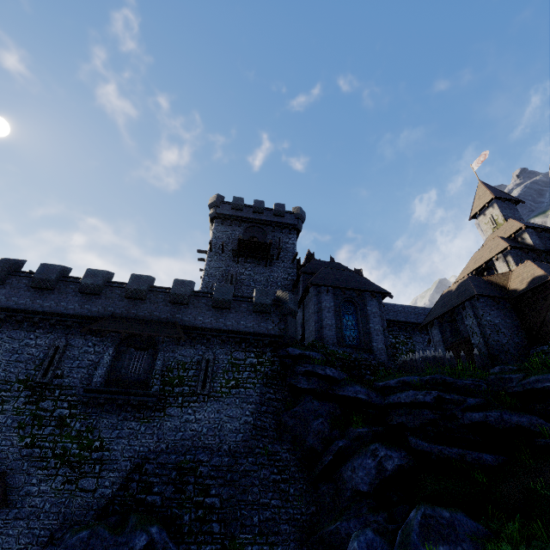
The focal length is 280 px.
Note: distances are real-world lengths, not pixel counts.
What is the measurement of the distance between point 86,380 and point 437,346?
2683 cm

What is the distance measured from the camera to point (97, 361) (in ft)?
56.9

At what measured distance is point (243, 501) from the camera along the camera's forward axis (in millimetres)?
14578

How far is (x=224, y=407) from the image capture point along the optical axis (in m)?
17.1

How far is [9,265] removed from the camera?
19.0 metres

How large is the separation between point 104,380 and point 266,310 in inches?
440

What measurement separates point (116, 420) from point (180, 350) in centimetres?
508

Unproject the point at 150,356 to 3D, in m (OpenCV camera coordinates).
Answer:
(-8.28, 5.42, 18.34)

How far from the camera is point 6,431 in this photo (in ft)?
48.6

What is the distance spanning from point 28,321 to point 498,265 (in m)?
38.2

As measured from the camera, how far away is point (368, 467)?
13406mm

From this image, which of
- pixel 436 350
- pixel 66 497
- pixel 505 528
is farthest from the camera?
pixel 436 350

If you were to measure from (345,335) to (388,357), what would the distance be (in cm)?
343

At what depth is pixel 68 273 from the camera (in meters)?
20.1

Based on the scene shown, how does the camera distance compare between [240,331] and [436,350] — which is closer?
[240,331]

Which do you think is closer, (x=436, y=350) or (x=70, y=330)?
(x=70, y=330)

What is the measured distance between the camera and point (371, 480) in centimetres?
1309

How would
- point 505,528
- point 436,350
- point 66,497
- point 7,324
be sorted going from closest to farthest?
point 505,528 → point 66,497 → point 7,324 → point 436,350

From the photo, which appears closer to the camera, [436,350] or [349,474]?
[349,474]

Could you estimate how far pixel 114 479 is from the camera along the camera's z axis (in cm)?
1454

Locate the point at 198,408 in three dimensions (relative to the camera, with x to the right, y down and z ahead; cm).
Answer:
(-472, 821, 1689)

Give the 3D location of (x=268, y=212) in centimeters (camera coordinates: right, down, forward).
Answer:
(-78, -758, 3344)

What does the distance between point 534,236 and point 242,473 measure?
3285 cm
